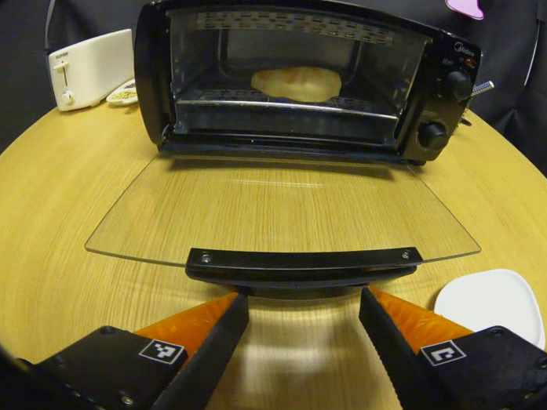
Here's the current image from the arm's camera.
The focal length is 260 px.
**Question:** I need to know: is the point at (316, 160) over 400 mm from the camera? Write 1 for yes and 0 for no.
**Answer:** 0

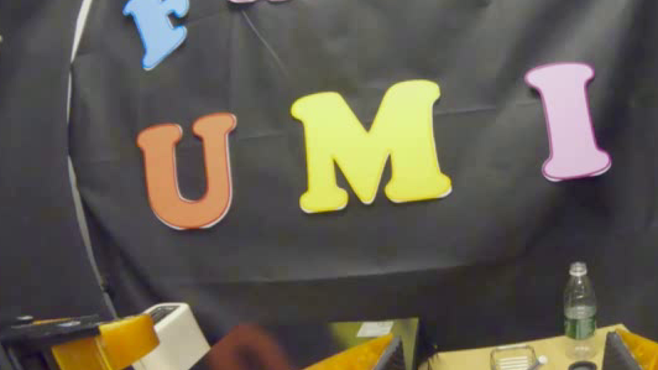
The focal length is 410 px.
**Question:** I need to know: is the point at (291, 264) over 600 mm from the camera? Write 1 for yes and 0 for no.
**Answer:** 1

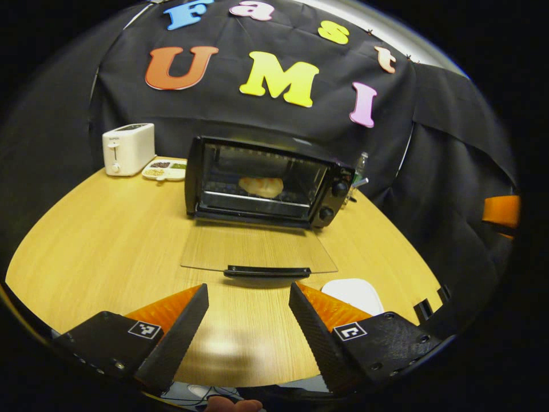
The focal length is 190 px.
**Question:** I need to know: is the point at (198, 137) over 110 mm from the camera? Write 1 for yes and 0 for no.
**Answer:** 1

